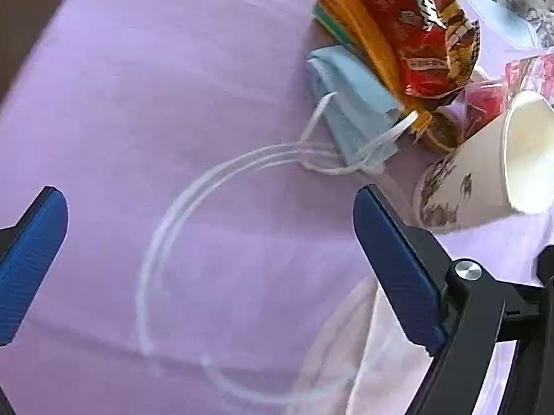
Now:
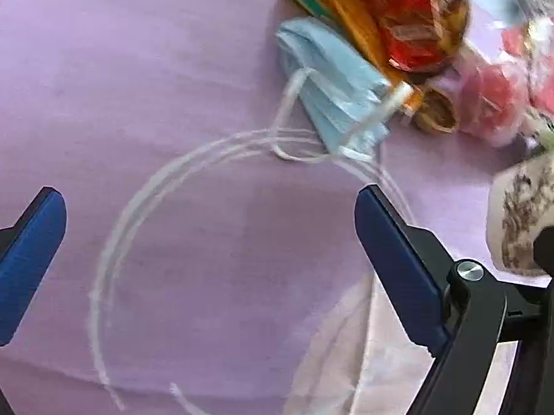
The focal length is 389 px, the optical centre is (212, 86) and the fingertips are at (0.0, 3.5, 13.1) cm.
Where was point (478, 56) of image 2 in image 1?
[484, 86]
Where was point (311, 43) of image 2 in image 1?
[337, 69]
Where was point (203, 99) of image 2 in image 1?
[241, 113]
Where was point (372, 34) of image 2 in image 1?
[391, 64]
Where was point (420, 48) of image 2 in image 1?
[432, 77]
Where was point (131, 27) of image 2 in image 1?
[179, 46]
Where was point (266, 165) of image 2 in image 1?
[293, 174]
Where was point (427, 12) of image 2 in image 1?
[440, 46]
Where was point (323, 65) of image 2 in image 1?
[346, 90]
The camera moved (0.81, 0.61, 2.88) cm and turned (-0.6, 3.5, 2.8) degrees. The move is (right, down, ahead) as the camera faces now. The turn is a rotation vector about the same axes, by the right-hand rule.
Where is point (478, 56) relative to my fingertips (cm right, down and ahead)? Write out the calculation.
In image 1: (484, 86)
Lens distortion: too large to triangulate
Depth ≈ 20.9 cm
Right of the camera ≈ 17.4 cm
Down from the camera ≈ -1.9 cm
Offset = (right, down, depth) - fingertips = (17.4, -1.9, 20.9) - (0.0, 3.5, 13.1) = (17.4, -5.4, 7.8) cm
Would closing now pinch that exact spot? no
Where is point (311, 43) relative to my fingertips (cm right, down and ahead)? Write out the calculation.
In image 1: (337, 69)
Lens distortion: small
With the camera's turn undone = (337, 69) rotated by (0.6, -3.5, -2.8) degrees = (310, 60)
Parallax in y = 60 - 43 = 17 px
Pixels from centre = 60 - 86 = -26 px
Depth = (focal length · move down - pixels from centre · move ahead) / parallax = (389 · 0.61 - (-26) · 2.88) / 17 = (237.29 - (-74.88)) / 17 = 312.17 / 17 = 18.4 cm
Right of the camera ≈ 4.9 cm
Down from the camera ≈ -2.1 cm
Offset = (right, down, depth) - fingertips = (4.9, -2.1, 18.4) - (0.0, 3.5, 13.1) = (4.9, -5.6, 5.3) cm
Would closing now pinch that exact spot? no
